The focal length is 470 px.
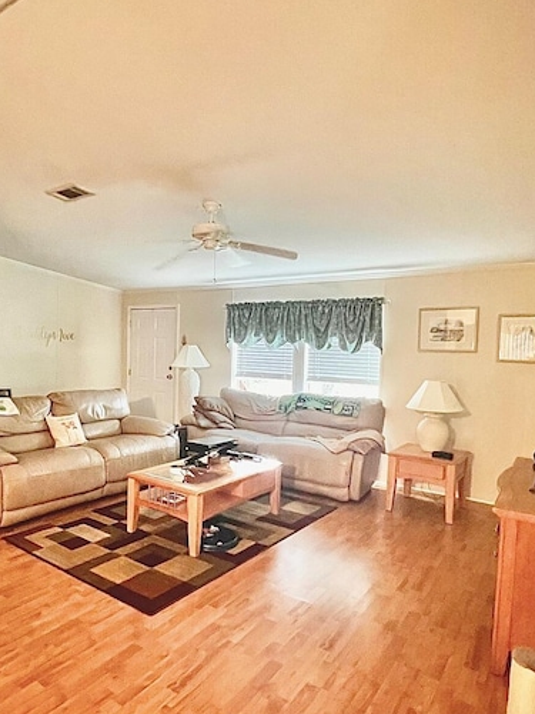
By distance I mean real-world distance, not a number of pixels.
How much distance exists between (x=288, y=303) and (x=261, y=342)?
0.70 metres

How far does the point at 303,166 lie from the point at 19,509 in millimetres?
3159

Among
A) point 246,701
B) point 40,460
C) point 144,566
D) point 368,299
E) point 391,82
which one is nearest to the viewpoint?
point 246,701

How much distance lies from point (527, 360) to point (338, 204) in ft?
7.87

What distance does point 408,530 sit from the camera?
3.93m

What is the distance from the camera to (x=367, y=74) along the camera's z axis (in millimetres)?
2173

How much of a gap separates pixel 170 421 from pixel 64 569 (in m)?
4.18

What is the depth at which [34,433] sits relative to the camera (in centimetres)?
402

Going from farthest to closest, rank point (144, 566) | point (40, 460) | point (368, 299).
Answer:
point (368, 299)
point (40, 460)
point (144, 566)

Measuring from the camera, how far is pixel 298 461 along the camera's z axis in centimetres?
474

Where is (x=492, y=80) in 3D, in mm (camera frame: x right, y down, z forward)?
(903, -1136, 2160)

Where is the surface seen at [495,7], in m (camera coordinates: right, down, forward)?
(0.75, -1.18, 1.78)

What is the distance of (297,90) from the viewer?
230 centimetres

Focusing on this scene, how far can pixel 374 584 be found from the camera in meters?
2.95

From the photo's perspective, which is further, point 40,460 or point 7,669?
point 40,460

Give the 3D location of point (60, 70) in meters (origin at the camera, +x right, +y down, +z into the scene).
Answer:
(-1.01, -1.38, 2.21)

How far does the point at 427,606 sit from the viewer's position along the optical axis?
2.74 metres

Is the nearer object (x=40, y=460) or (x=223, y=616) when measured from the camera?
(x=223, y=616)

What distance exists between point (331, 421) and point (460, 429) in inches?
49.2

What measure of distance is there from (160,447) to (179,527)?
4.20ft

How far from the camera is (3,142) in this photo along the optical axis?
285 centimetres

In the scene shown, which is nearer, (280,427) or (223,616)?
(223,616)

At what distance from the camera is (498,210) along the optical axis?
350cm
